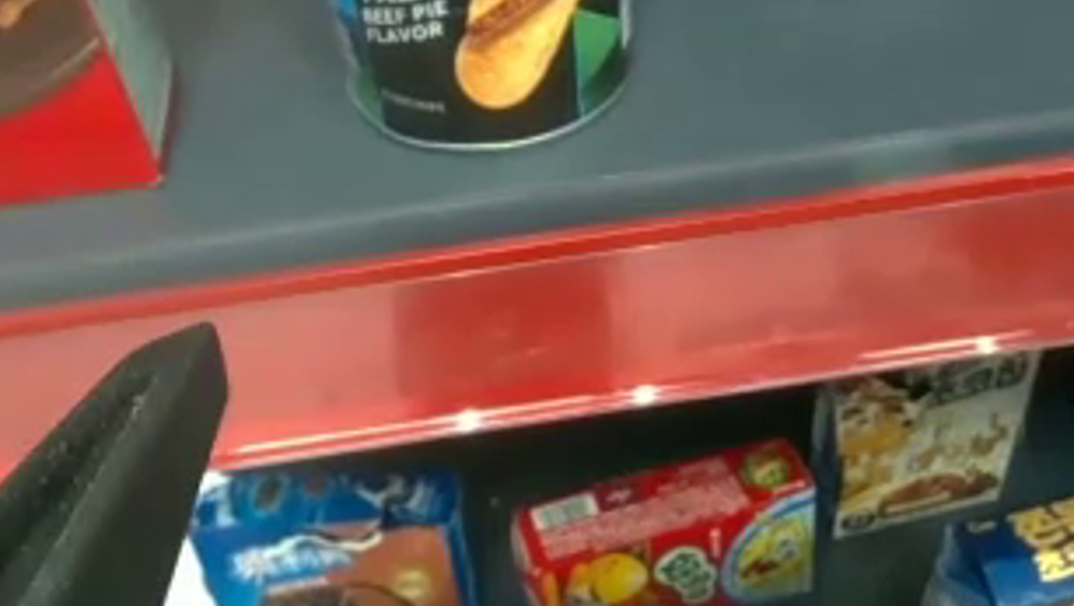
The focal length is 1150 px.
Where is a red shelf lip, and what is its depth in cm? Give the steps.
Position in the image: (613, 288)
Edges: (619, 230), (644, 400)
Size in pixels = sqrt((644 - 619)^2 + (400 - 230)^2) = 172 px
Physical size ≈ 3.8 cm
Depth = focal length * physical size / size in pixels = 1150 * 3.8 / 172 = 25.4 cm
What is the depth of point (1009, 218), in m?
0.236
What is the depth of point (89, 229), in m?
0.241
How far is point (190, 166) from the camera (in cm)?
25.1
